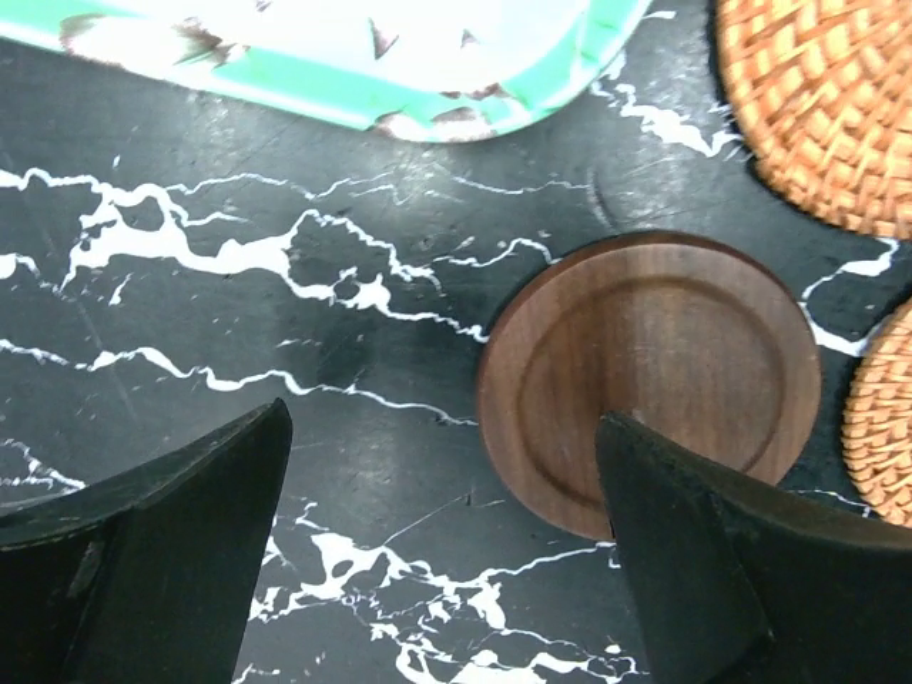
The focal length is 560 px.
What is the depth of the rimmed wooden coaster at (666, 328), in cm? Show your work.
True size ≈ 8.7 cm
Opposite edges: (482, 431), (806, 323)
Size in pixels = sqrt((806 - 482)^2 + (431 - 323)^2) = 342 px
Depth = focal length * true size / size in pixels = 560 * 8.7 / 342 = 14.2 cm
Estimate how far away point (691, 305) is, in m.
0.141
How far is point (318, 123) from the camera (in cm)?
13.8
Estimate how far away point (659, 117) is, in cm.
13.1
